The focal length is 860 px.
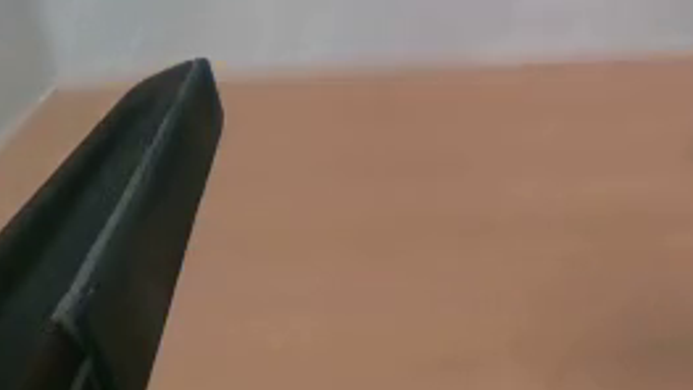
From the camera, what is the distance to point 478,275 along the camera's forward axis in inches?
22.71

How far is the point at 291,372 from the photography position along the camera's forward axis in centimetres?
52.2

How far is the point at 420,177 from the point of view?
0.701 meters

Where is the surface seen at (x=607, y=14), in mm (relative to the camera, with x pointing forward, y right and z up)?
(866, 273, 190)

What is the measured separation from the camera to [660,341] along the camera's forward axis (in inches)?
19.56

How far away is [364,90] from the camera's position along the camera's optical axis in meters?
0.863

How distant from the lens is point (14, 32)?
86.6 centimetres

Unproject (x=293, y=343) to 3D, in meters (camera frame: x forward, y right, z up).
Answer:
(0.542, -0.030, -0.088)

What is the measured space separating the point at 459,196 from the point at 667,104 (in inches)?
9.82

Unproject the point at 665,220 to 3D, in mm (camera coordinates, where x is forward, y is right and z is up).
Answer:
(604, 231, -18)

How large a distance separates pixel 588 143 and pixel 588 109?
0.227ft

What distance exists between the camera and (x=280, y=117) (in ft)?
2.736

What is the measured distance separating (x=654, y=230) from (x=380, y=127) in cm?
28.3

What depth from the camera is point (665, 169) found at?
0.664 m

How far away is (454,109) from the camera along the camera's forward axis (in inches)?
31.70

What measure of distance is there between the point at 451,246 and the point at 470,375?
0.130 metres

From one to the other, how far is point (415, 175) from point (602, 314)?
0.744 feet
